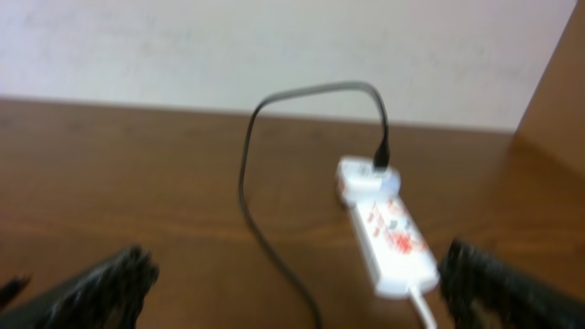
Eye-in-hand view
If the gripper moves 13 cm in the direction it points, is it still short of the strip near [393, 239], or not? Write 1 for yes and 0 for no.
1

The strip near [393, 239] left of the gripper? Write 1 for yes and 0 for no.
0

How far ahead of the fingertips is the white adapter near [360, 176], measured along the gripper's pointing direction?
23.6 cm.

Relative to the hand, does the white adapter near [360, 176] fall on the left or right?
Right.

